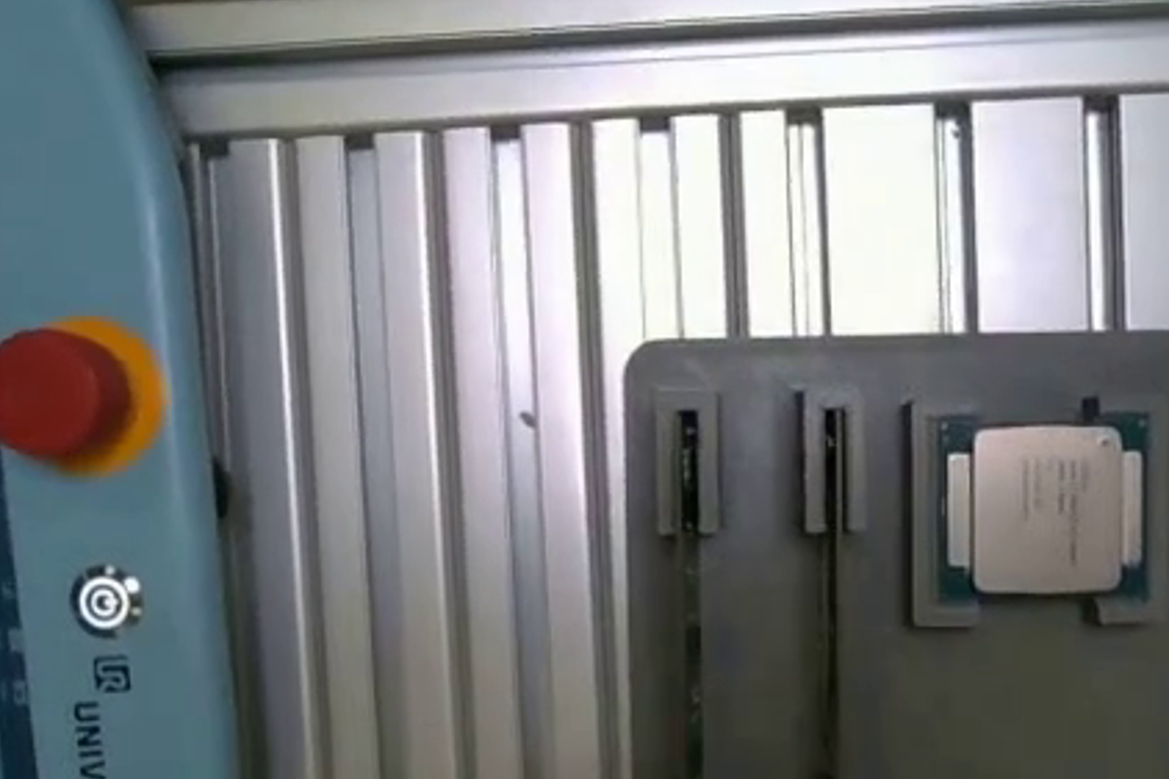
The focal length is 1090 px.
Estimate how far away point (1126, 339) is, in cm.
28.6
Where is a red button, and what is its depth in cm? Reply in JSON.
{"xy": [51, 395], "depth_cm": 23.7}
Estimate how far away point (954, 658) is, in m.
0.290
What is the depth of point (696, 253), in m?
0.295
